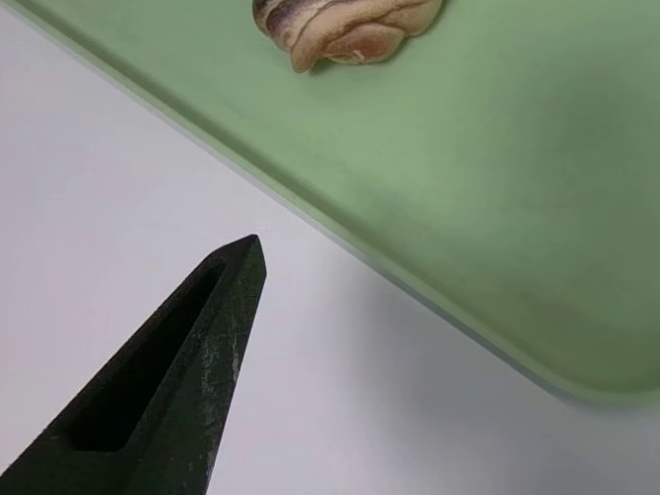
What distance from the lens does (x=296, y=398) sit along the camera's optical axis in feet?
0.69

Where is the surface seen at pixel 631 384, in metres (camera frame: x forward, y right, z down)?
(0.167, 0.084, 0.038)

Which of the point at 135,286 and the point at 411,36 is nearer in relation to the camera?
the point at 411,36

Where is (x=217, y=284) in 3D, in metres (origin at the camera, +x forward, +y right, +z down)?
(0.107, -0.017, 0.006)

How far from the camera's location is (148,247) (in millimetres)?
251

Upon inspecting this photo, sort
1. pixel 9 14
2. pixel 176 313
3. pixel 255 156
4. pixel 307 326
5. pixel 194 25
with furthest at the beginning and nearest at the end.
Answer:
pixel 9 14 > pixel 194 25 > pixel 255 156 > pixel 307 326 > pixel 176 313

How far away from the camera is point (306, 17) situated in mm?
203

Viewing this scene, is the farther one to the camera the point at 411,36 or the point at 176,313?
the point at 411,36

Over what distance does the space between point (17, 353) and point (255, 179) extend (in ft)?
0.37

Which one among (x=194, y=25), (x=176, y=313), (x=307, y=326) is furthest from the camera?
(x=194, y=25)

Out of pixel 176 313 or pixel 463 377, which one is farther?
pixel 463 377

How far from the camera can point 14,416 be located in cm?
25.7

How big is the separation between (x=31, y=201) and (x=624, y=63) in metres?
0.23

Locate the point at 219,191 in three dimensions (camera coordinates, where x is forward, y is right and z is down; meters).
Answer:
(0.244, -0.038, -0.020)

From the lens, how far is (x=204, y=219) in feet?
0.80

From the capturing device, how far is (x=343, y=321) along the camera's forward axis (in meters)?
0.21

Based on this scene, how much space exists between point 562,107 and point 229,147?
11.8cm

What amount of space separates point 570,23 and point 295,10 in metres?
0.09

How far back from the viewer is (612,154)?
18.5cm

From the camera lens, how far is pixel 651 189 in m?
0.18

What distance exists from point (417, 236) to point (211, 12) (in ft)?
0.41

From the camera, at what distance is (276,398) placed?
21.4cm

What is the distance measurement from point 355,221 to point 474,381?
66mm
